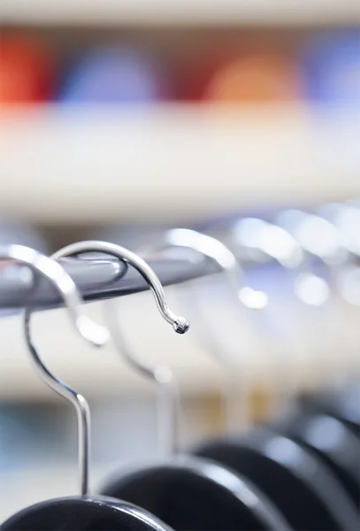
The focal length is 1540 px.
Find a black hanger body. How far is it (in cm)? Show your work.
Position in the image: (198, 496)
Edges: (110, 482), (287, 523)
Size in pixels = sqrt((287 - 110)^2 + (523 - 482)^2) = 182 px
True size: about 6.5 cm
Depth = focal length * true size / size in pixels = 1540 * 6.5 / 182 = 55.0 cm
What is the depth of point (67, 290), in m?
0.457
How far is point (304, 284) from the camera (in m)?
0.690
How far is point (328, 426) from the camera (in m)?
0.728
